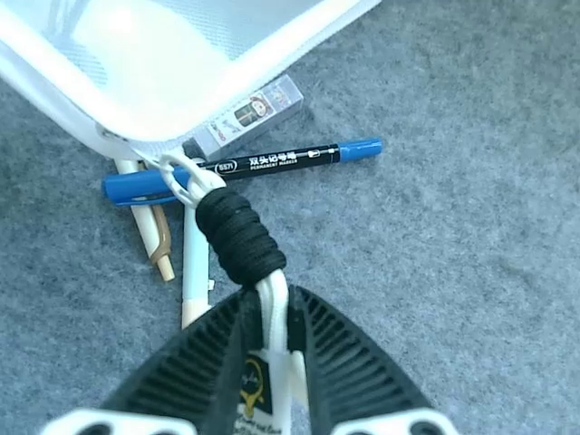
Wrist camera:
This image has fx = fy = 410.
Along the camera's viewing axis, the beige pen near (159, 236) is 20 centimeters out.
The estimated distance from the small grey block near (249, 117) to the marker near (272, 161) is 3 centimeters.
The z-distance from the camera to pixel (543, 385) is 22 centimeters.
